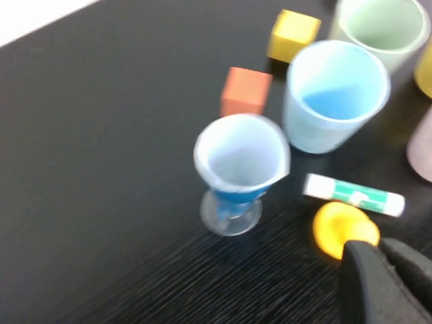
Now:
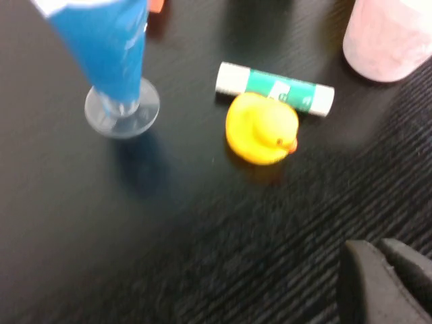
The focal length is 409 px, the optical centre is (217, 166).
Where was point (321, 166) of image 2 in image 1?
hidden
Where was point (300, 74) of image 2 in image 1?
[372, 176]
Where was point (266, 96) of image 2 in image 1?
[347, 202]
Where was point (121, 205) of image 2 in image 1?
[238, 295]
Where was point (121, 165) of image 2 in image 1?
[235, 261]
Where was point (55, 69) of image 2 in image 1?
[177, 177]
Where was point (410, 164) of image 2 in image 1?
out of view
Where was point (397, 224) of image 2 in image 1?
out of view
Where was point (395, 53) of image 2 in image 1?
out of view
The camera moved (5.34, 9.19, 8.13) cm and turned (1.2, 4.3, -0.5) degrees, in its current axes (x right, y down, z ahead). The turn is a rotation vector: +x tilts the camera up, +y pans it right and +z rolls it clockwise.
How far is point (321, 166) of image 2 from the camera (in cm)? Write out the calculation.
Same point in image 1: hidden, so can't triangulate
Estimated depth: about 29.2 cm
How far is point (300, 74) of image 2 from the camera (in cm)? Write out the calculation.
Same point in image 1: (372, 176)
Lens distortion: small
Without the rotation = (372, 176) rotated by (-1.2, -4.3, 0.5) degrees = (338, 185)
Disparity in y = 185 - 74 = 111 px
Pixels from centre = 185 - 166 = 19 px
Depth = (focal length * move down - pixels from centre * move ahead) / disparity = (409 * 9.19 - 19 * 8.13) / 111 = (3758.71 - 154.47) / 111 = 3604.24 / 111 = 32.5 cm
